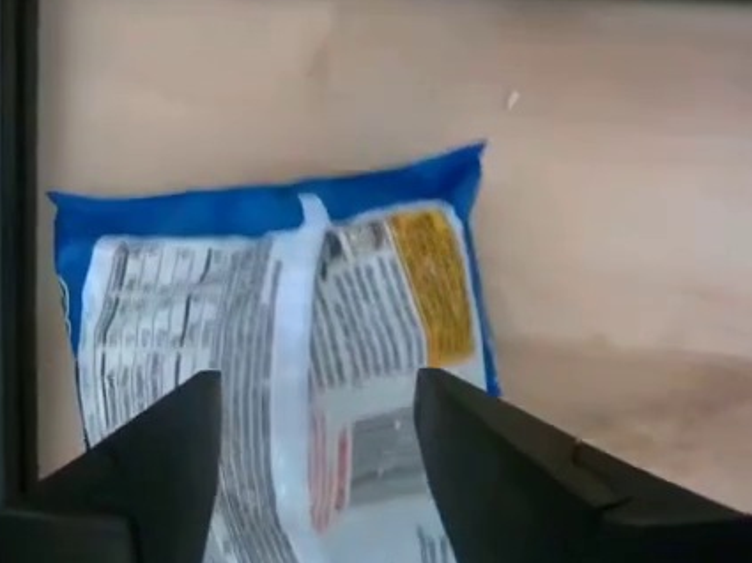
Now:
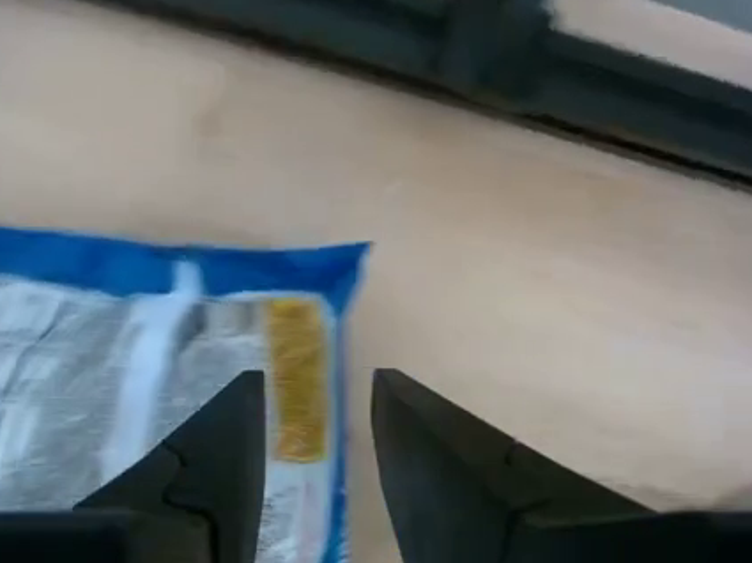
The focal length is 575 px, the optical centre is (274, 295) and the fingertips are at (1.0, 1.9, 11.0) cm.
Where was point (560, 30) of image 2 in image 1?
out of view
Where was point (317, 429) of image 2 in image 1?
[464, 326]
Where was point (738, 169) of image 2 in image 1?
out of view
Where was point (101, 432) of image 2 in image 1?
[266, 361]
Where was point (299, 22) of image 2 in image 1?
out of view
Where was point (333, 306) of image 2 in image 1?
[456, 209]
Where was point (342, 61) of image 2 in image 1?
out of view
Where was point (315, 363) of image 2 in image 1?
[451, 266]
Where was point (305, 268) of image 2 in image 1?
[423, 179]
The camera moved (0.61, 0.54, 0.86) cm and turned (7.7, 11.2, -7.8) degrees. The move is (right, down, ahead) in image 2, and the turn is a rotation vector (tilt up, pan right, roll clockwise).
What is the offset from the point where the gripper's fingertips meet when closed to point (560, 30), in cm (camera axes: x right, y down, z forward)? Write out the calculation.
Match in image 1: out of view, so can't triangulate
Depth ≈ 14.6 cm
Right of the camera ≈ 7.4 cm
Down from the camera ≈ -6.8 cm
From the fingertips = (right, down, depth) − fingertips = (7.4, -6.8, 14.6) − (1.0, 1.9, 11.0) = (6.4, -8.7, 3.6) cm
Between the fingers? no
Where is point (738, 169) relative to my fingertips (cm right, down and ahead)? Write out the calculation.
Match in image 1: out of view, so can't triangulate
Depth ≈ 16.2 cm
Right of the camera ≈ 13.3 cm
Down from the camera ≈ -3.6 cm
From the fingertips = (right, down, depth) − fingertips = (13.3, -3.6, 16.2) − (1.0, 1.9, 11.0) = (12.3, -5.5, 5.2) cm
Between the fingers? no
